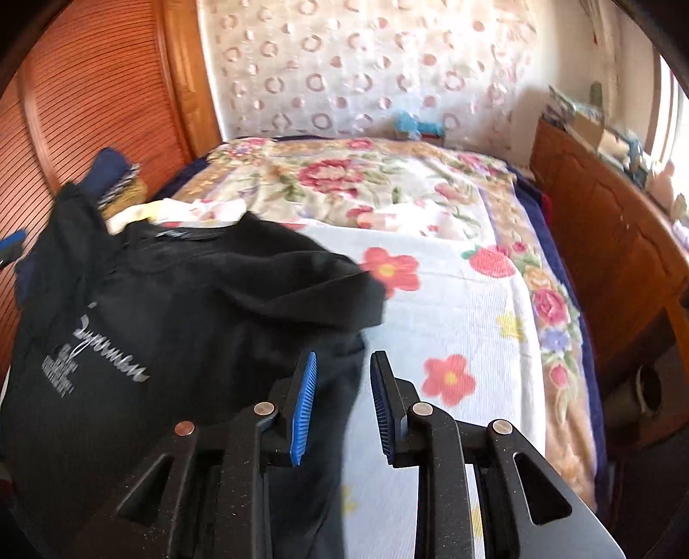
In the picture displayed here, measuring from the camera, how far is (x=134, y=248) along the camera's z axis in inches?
9.94

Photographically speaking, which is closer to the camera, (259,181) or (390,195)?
(390,195)

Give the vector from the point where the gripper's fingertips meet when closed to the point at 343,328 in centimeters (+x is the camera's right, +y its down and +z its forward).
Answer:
(0.0, -1.7, 1.7)

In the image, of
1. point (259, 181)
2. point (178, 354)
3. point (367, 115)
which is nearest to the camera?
point (178, 354)

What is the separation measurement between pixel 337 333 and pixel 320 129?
1.95 metres

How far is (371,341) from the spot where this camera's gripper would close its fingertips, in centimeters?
5.1

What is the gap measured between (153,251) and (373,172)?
814 mm

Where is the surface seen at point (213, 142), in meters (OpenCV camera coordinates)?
(-1.055, -1.247, 1.755)

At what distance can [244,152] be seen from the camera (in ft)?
3.47

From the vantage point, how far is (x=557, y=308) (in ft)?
1.57

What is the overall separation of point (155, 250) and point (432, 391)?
1.010 feet

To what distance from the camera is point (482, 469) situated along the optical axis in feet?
0.20

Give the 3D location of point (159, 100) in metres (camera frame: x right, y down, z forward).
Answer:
(-0.794, -0.837, 0.715)

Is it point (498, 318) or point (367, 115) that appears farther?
point (367, 115)

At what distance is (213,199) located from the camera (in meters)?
0.81

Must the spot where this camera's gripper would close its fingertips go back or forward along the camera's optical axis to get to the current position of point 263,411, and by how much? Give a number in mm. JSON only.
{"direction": "back", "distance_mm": 55}

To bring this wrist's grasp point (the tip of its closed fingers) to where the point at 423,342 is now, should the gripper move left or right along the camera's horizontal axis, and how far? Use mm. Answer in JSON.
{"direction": "right", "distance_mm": 54}

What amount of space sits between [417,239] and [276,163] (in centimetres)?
96.5

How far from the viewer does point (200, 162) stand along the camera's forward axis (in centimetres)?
100.5

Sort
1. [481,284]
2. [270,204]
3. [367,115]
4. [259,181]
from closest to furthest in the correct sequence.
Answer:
[481,284] < [270,204] < [259,181] < [367,115]

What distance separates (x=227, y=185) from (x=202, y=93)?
1405 mm

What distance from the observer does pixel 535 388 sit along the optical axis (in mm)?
139

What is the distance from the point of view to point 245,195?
82.9cm

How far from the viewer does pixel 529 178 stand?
4.493 feet

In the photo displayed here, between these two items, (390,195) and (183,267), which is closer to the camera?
(183,267)

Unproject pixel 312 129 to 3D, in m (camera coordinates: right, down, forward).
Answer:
(-0.216, -1.195, 1.670)

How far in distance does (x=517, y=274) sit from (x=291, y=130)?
1996mm
